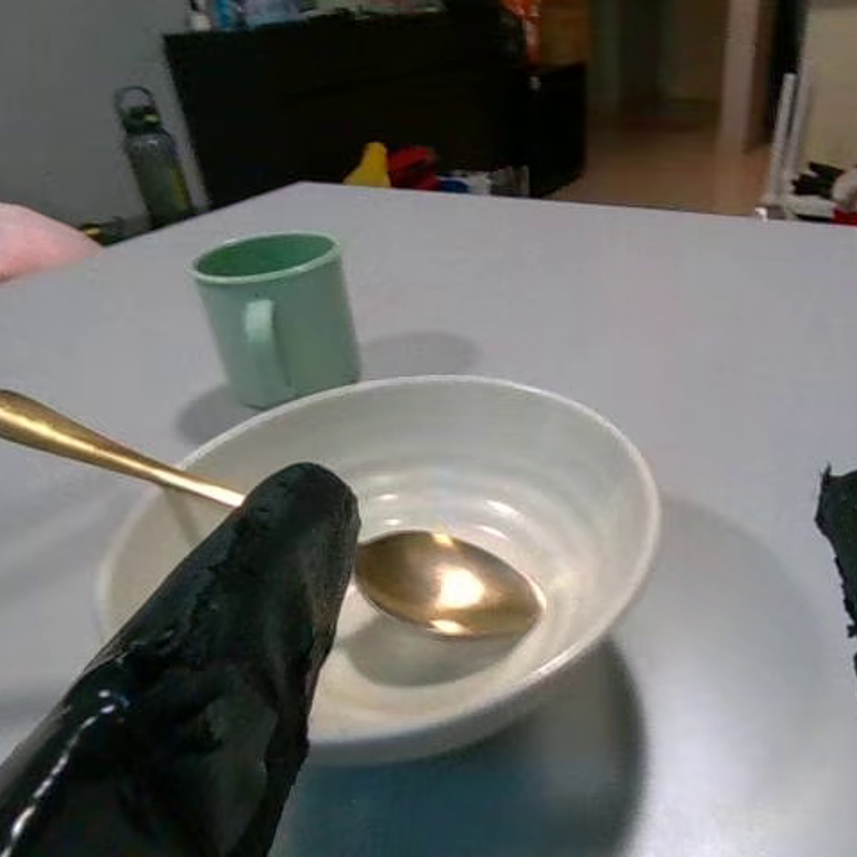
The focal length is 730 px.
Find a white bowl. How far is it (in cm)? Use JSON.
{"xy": [502, 465], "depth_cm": 28.1}
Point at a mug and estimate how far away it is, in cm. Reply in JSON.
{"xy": [274, 290], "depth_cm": 36.0}
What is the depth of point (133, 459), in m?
0.221
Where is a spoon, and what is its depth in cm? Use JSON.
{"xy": [436, 581], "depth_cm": 23.0}
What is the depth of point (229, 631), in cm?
6.6
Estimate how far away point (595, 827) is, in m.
0.191
